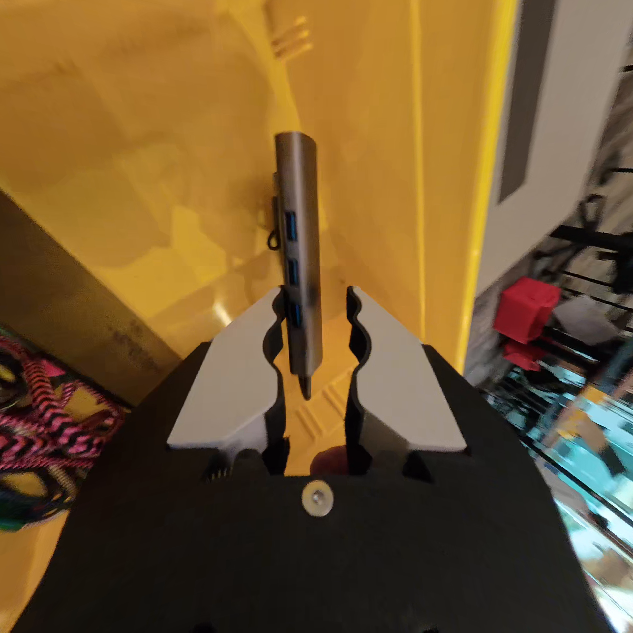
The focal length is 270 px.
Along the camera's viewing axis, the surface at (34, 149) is 10.1 centimeters out.
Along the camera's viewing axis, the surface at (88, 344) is 8.9 centimeters out.
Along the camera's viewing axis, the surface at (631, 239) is 152.7 centimeters out.
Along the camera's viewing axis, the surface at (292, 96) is 13.8 centimeters out.
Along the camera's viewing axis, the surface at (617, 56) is 27.3 centimeters out.
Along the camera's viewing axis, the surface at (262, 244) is 16.8 centimeters out.
